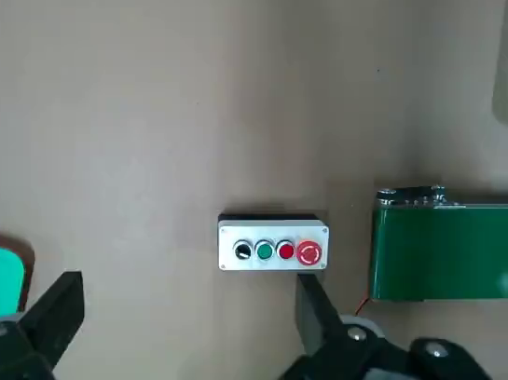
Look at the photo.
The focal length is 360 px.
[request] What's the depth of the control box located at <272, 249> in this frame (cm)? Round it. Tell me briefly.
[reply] I'd say 55 cm.
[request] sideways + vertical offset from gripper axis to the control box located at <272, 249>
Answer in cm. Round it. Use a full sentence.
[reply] It's 10 cm right and 13 cm down in the gripper's frame.
